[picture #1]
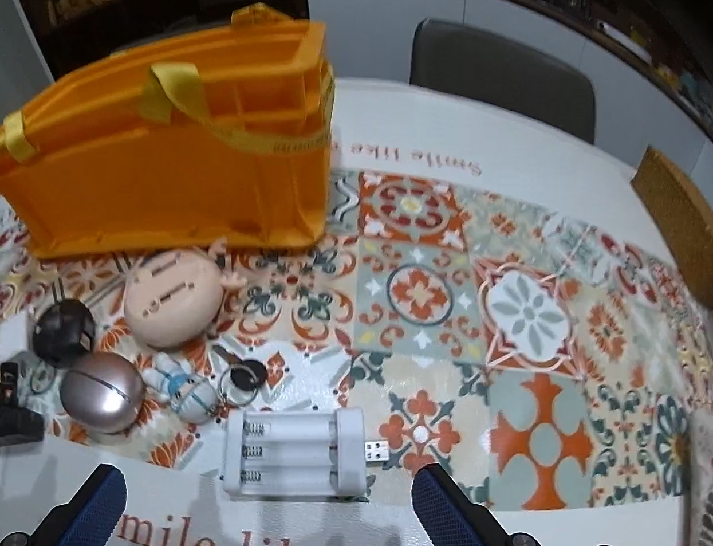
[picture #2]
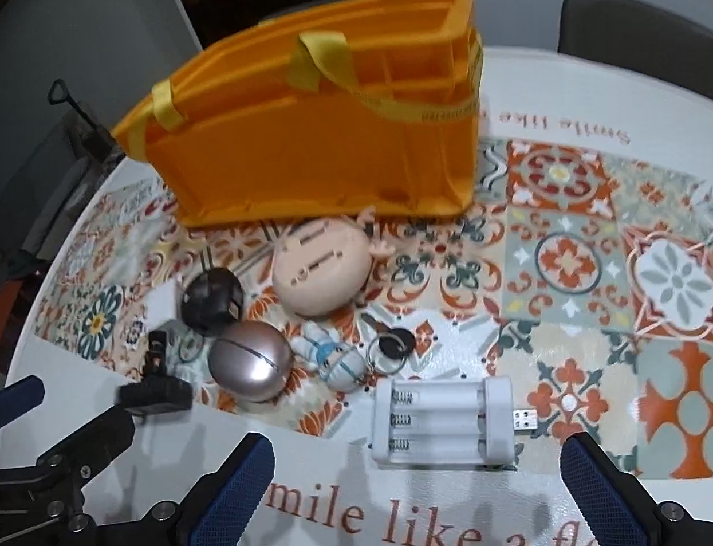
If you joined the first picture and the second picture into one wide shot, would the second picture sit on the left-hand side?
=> yes
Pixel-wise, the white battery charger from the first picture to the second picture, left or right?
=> right
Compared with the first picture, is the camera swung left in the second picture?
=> yes
